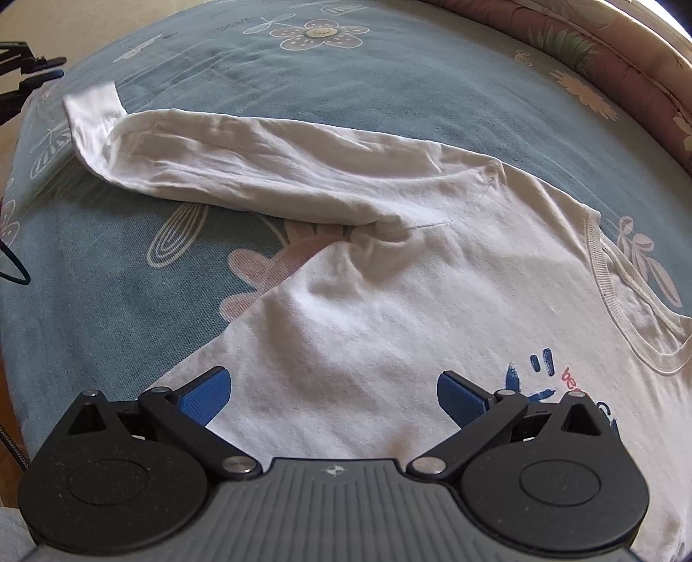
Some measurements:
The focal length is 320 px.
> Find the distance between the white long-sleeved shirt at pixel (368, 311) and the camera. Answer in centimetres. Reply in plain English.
Roughly 18.8 cm.
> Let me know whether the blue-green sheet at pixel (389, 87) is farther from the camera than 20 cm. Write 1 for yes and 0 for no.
1
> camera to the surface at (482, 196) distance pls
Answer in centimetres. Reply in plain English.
Roughly 23.2 cm from the viewpoint.
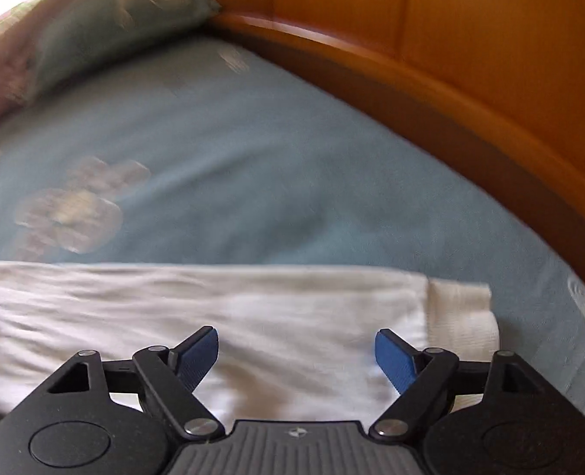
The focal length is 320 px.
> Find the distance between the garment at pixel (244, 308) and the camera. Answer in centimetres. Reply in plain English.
Roughly 17.3 cm.
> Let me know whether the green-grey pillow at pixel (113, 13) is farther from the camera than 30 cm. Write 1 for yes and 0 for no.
1
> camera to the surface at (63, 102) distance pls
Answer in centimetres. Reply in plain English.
Roughly 45.9 cm from the viewpoint.
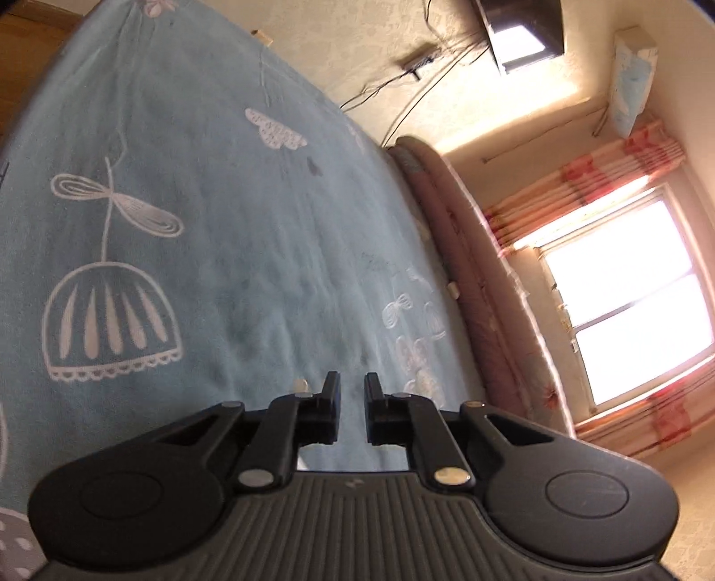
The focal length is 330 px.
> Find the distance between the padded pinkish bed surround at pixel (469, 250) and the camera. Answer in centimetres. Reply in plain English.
Roughly 98.5 cm.
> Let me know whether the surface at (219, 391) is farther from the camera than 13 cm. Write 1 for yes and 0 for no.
1
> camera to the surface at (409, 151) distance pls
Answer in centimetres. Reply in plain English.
Roughly 112.4 cm from the viewpoint.
